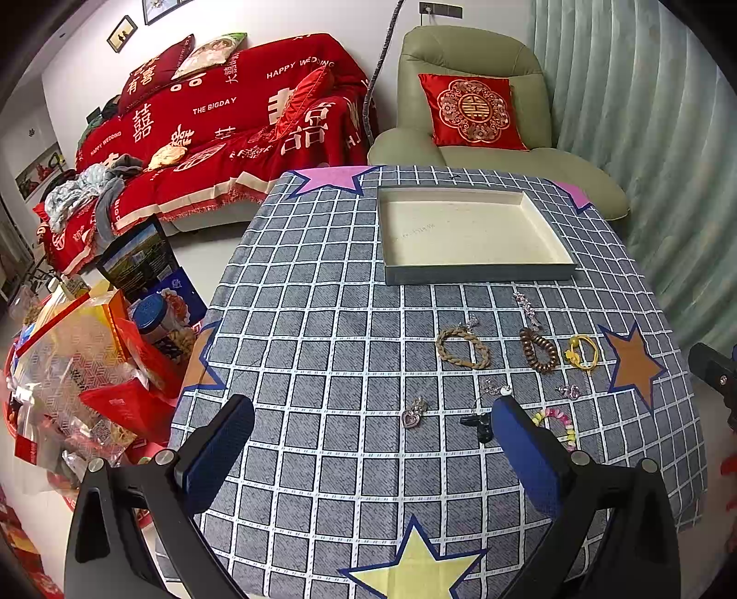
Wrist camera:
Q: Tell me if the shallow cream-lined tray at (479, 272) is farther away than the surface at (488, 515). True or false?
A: True.
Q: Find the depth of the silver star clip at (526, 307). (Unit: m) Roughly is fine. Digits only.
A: 0.33
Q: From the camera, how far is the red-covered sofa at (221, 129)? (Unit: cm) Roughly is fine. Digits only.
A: 120
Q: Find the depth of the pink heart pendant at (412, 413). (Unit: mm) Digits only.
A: 264
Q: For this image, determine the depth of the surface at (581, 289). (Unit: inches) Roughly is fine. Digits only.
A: 14
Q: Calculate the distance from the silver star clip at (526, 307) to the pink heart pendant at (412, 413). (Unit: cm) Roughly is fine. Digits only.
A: 20
